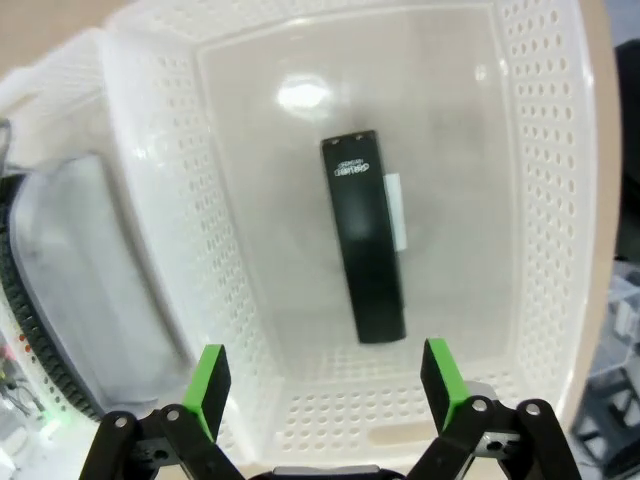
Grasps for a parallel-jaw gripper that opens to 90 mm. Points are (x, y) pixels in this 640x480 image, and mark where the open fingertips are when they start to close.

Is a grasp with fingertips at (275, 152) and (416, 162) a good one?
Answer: No

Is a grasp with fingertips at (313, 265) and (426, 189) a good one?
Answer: Yes

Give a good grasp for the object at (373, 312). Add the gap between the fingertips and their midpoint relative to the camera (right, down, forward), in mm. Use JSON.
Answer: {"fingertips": [[323, 235], [410, 221]], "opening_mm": 51, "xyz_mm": [26, -10, 208]}

